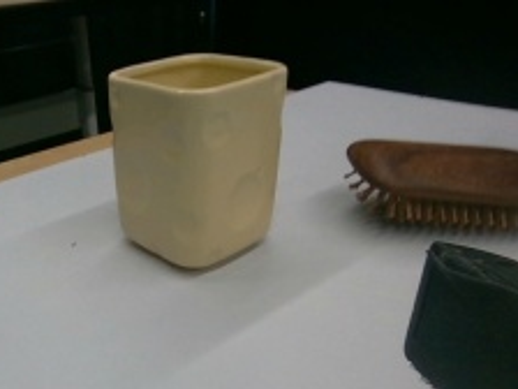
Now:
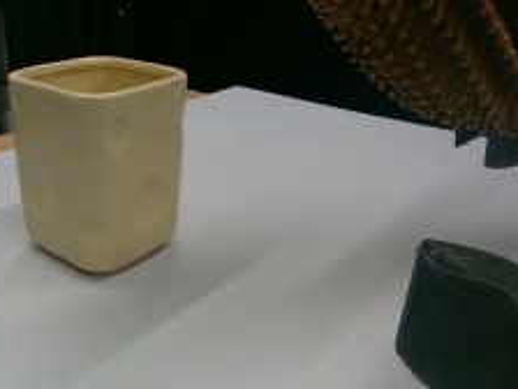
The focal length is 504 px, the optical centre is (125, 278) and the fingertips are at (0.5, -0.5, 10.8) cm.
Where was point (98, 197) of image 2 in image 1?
[195, 193]
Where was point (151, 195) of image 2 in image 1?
[247, 191]
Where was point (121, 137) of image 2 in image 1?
[220, 133]
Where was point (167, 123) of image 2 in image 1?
[266, 118]
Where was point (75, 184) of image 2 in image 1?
[172, 179]
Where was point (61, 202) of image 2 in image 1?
[156, 198]
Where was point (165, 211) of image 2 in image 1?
[261, 208]
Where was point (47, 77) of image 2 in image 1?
[146, 76]
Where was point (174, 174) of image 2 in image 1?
[271, 170]
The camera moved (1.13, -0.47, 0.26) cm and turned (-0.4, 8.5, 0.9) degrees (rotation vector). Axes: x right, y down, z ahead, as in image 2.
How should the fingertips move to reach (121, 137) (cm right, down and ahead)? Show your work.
In image 1: (220, 133)
Lens distortion: small
With the camera's turn undone = (220, 133) rotated by (0.4, -8.5, -0.9) degrees = (142, 131)
Disparity in x = 142 - 121 = 21 px
Pixels from centre = 142 - 125 = 17 px
Depth = (focal length * move right - pixels from centre * move ahead) / disparity = (504 * 1.13 - 17 * 0.26) / 21 = (569.52 - 4.42) / 21 = 565.1 / 21 = 26.9 cm
Right of the camera = (x - centre x) * depth / focal length = (121 - 125) * 26.9 / 504 = -0.2 cm
Down from the camera = (y - centre y) * depth / focal length = (137 - 278) * 26.9 / 504 = -7.5 cm
Offset = (right, down, depth) - fingertips = (-0.2, -7.5, 26.9) - (0.5, -0.5, 10.8) = (-0.7, -7.0, 16.1) cm
Would the fingertips close on that exact spot? no
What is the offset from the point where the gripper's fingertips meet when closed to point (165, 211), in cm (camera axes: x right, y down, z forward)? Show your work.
In image 1: (261, 208)
Lens distortion: small, but the point shifts too little to triangulate reliably
Depth: about 31.5 cm
Right of the camera = (x - centre x) * depth / focal length = (165 - 125) * 31.5 / 504 = 2.5 cm
Down from the camera = (y - centre y) * depth / focal length = (211 - 278) * 31.5 / 504 = -4.2 cm
Offset = (right, down, depth) - fingertips = (2.5, -4.2, 31.5) - (0.5, -0.5, 10.8) = (2.0, -3.7, 20.7) cm
Would the fingertips close on that exact spot? no
